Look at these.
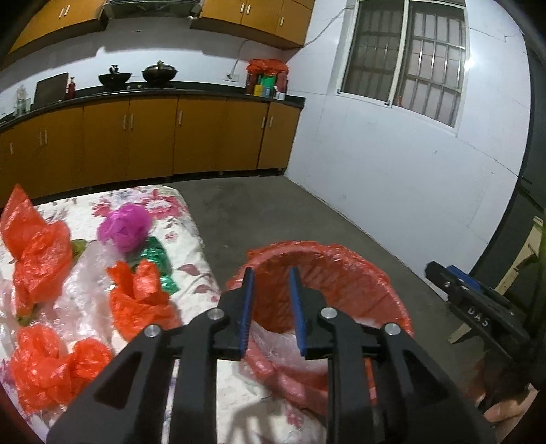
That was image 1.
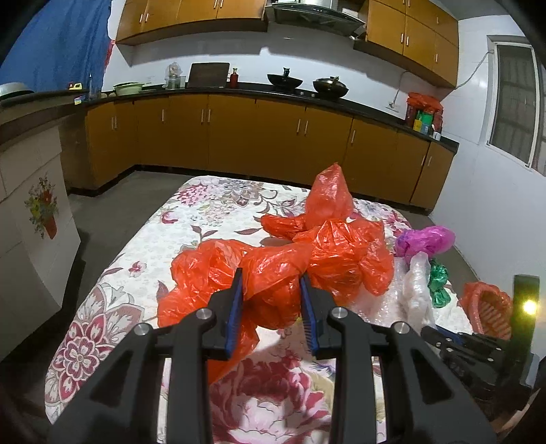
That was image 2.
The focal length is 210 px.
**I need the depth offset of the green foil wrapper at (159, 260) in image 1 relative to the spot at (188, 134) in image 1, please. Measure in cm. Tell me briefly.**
About -121.4 centimetres.

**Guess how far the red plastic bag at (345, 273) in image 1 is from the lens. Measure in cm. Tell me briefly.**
Close to 37.0 centimetres.

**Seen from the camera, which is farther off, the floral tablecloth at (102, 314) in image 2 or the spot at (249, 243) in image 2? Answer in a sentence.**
I think the spot at (249, 243) in image 2.

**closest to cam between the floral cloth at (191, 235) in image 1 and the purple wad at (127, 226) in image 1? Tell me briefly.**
Going with the purple wad.

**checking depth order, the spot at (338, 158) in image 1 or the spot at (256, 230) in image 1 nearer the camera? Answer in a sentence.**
That's the spot at (256, 230) in image 1.

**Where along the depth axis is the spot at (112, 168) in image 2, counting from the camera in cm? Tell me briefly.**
Estimated at 136.0 centimetres.

